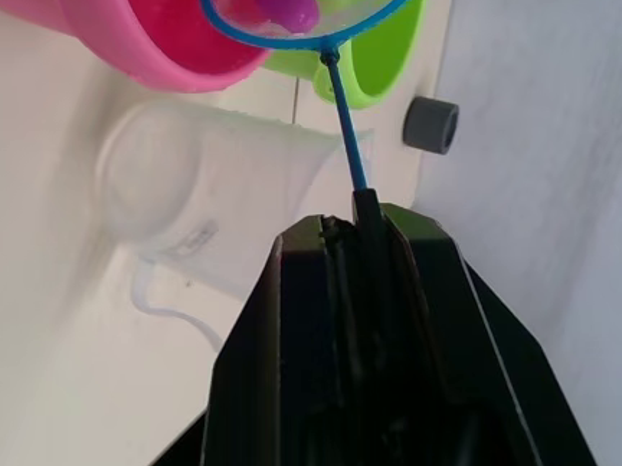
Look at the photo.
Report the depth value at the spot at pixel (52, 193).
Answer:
I'd estimate 248 mm.
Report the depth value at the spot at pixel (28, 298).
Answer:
I'd estimate 255 mm.
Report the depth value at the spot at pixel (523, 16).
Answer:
I'd estimate 671 mm.
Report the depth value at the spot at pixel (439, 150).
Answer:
I'd estimate 682 mm.
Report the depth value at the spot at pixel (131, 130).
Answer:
I'd estimate 259 mm.
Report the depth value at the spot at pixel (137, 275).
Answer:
I'd estimate 311 mm.
